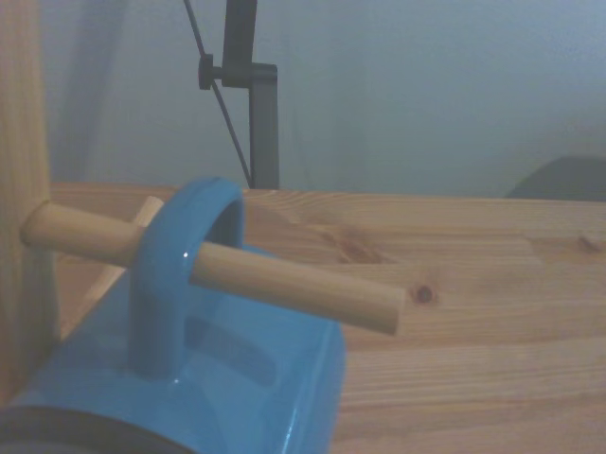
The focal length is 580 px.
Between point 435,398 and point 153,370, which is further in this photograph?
point 435,398

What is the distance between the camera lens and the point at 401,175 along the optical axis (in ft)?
2.989

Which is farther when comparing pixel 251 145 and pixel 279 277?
pixel 251 145

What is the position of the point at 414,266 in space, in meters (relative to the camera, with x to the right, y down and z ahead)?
(0.089, 0.029, 0.462)

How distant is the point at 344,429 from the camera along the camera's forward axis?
0.344m

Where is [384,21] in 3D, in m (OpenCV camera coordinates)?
(0.102, -0.257, 0.719)

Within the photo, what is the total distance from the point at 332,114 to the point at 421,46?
0.474 ft

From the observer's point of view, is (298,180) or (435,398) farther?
(298,180)

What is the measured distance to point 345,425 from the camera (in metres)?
0.346

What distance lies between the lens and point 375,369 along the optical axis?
38.0 cm

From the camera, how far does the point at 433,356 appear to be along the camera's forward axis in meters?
0.399

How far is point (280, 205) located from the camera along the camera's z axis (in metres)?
0.480

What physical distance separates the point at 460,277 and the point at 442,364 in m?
0.092

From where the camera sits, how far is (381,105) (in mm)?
807

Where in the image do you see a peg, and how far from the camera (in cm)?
(237, 273), 14.7 cm

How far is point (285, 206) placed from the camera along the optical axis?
48.1 centimetres

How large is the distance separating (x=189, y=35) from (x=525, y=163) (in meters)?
0.566

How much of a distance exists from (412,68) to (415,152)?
146 millimetres
